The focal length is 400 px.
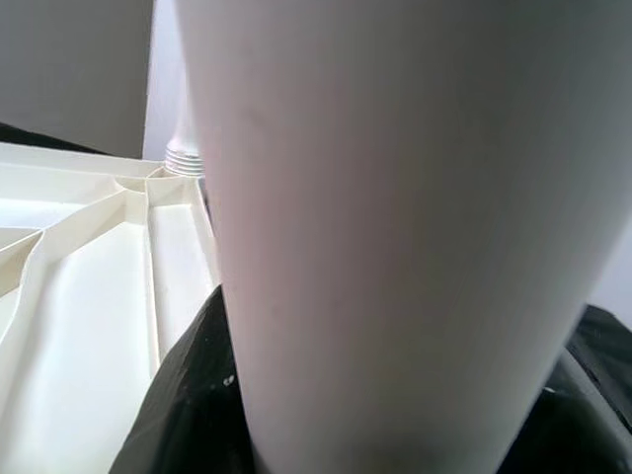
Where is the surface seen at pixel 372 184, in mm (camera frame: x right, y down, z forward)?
(6, -5, 45)

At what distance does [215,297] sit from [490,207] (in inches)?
1.98

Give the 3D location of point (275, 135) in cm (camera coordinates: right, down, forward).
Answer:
(-0.5, -1.1, 4.6)

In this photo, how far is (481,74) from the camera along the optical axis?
0.134 ft

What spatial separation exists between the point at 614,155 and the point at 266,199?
42mm

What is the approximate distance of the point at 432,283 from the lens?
5.0 centimetres

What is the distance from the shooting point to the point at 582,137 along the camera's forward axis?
4.4 centimetres

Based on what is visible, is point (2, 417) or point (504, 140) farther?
point (2, 417)

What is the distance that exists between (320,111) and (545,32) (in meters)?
0.024

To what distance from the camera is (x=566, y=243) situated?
0.165 feet

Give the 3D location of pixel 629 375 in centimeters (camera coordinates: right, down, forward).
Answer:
(5.2, 2.4, 6.6)

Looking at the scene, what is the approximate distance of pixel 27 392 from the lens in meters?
0.204

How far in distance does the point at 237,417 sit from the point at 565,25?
6.3 centimetres

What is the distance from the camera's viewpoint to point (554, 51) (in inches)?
1.59

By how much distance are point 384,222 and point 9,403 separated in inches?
9.25

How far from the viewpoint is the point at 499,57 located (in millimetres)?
40

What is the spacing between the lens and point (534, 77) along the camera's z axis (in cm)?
4.1

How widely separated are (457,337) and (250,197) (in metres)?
0.033

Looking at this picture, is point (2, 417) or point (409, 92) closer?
point (409, 92)

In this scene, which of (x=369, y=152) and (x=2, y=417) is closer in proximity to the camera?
(x=369, y=152)

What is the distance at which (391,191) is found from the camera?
4.5 cm
